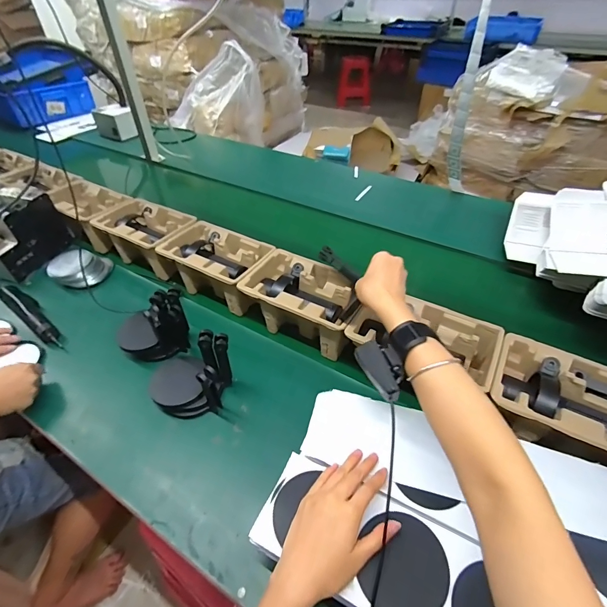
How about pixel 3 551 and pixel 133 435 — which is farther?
pixel 3 551

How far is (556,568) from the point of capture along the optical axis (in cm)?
23.1

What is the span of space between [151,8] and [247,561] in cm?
242.7

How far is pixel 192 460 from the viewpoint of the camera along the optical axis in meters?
0.543

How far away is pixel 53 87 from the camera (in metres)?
1.645

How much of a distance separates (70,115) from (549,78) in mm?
2250

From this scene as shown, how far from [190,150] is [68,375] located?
4.085ft

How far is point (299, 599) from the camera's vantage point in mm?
337

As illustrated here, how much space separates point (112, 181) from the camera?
5.649 feet

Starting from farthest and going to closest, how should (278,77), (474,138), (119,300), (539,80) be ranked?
1. (278,77)
2. (474,138)
3. (539,80)
4. (119,300)

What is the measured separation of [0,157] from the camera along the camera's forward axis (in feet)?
3.781

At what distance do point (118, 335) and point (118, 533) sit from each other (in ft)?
2.656

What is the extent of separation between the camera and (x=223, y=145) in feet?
5.417

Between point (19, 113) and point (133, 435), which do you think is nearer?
point (133, 435)

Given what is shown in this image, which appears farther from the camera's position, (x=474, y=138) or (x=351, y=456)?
(x=474, y=138)

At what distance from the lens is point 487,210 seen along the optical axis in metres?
1.042

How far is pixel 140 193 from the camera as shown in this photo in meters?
1.813

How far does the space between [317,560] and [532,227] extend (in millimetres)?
901

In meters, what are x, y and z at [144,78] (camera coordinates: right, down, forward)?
(-0.993, -1.407, 2.221)

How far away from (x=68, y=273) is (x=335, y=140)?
1855 mm

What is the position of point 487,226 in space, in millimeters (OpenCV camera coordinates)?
(512, -215, 990)

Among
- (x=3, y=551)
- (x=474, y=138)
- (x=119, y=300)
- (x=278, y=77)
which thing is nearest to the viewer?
(x=119, y=300)

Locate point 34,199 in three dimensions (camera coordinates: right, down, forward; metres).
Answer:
(-0.640, -0.246, 0.843)
